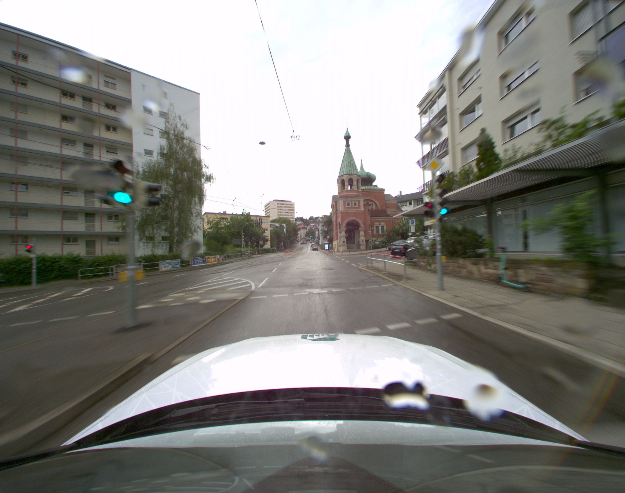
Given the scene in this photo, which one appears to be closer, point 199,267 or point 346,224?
point 199,267

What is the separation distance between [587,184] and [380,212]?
43.2m

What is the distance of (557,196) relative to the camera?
8.75 meters

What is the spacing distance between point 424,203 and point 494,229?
678cm

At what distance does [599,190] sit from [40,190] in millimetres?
42816

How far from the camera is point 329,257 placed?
88.1 feet

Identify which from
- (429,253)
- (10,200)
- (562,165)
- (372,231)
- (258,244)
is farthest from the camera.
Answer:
(258,244)

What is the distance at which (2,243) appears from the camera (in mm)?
23514

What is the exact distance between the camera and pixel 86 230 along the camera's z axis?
26.2 meters

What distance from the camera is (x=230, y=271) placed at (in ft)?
52.3

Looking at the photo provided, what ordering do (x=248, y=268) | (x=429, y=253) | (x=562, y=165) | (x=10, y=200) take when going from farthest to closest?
(x=10, y=200) > (x=248, y=268) > (x=429, y=253) > (x=562, y=165)

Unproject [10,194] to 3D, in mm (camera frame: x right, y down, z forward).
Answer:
(-31460, -5153, 23978)

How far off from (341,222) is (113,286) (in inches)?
1469

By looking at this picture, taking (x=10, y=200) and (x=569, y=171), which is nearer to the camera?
(x=569, y=171)

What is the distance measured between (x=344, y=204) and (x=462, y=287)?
38.8 m

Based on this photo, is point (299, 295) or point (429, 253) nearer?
point (299, 295)

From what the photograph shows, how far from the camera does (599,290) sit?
527 centimetres

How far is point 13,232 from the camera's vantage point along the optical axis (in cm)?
2394

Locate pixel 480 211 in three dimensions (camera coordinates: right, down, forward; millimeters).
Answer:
(9076, -1833, 12937)

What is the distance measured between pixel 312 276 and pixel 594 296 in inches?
365

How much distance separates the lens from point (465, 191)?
10197 millimetres

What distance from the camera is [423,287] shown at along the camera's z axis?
779 centimetres

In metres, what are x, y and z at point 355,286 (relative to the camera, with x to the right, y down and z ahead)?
(1.42, 1.51, 8.54)
